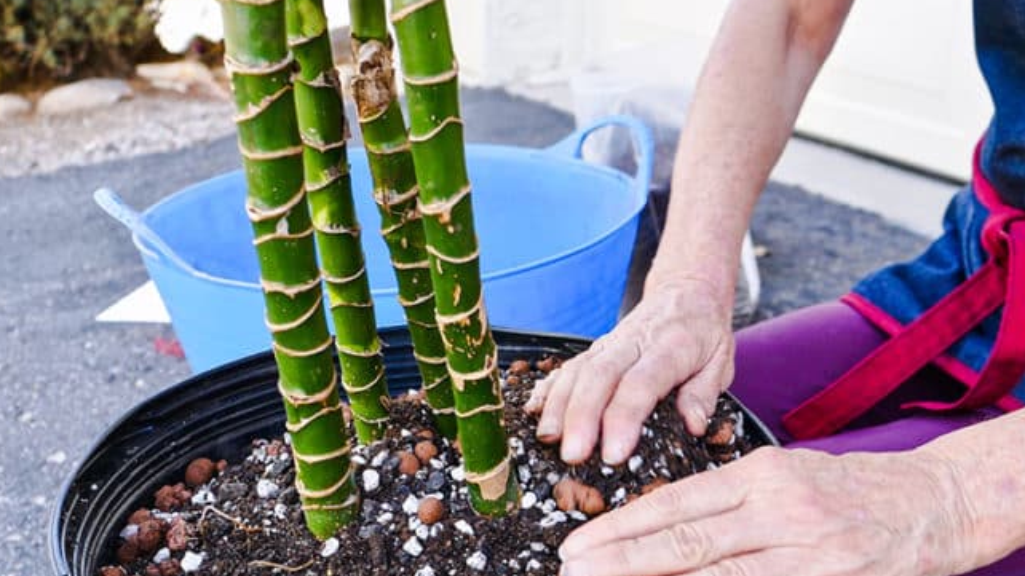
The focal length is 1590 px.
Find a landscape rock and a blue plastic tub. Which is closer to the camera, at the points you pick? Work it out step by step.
Landscape rock: pixel (83, 96), depth ≈ 272.8 cm
Blue plastic tub: pixel (514, 214), depth ≈ 137.6 cm
Comparison: 137.6 < 272.8
Closer: blue plastic tub
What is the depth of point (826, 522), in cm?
80.8
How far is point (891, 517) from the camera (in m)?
0.824
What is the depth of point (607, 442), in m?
0.912
